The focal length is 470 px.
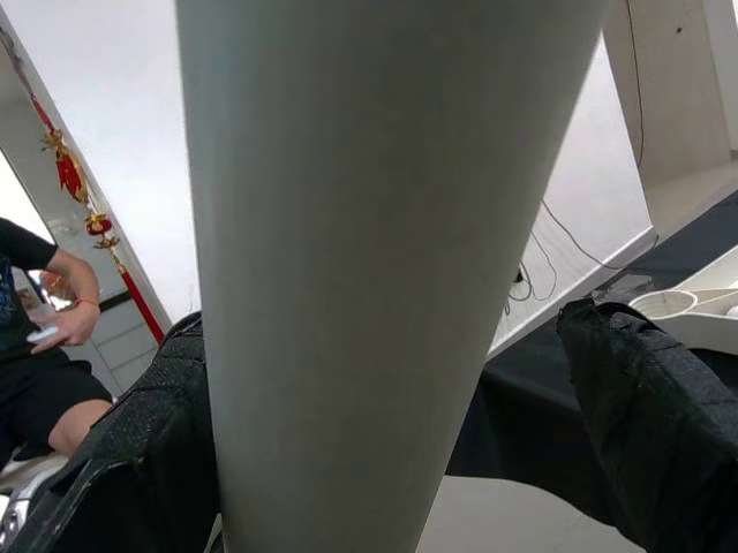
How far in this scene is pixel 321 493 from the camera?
0.063 meters

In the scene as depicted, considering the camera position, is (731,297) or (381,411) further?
(731,297)

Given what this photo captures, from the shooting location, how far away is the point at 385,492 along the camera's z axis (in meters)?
0.067

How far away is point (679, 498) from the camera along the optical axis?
6.4 centimetres

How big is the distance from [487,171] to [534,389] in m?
0.487

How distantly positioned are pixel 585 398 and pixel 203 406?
0.067 meters

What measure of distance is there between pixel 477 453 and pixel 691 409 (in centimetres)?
51.1

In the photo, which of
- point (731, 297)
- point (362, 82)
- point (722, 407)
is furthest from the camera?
point (731, 297)

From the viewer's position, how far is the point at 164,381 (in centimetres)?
6.9

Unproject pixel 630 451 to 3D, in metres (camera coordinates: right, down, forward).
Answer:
(0.041, 0.028, 0.074)

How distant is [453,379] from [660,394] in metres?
0.033

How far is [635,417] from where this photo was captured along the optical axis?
72 mm

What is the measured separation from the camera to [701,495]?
62 mm

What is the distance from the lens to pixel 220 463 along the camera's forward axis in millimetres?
68

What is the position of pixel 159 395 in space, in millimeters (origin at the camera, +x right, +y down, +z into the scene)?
(-30, 18, 66)

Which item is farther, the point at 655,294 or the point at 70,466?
the point at 655,294

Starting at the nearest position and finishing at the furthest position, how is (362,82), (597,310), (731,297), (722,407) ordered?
(362,82), (722,407), (597,310), (731,297)

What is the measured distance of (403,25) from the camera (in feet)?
0.126

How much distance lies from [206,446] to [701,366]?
0.246 feet

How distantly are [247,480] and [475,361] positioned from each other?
0.036 metres

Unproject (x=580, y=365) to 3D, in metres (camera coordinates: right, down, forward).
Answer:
(0.040, 0.018, 0.088)

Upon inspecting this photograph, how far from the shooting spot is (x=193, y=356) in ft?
0.236

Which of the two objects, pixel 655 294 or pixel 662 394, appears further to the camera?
pixel 655 294
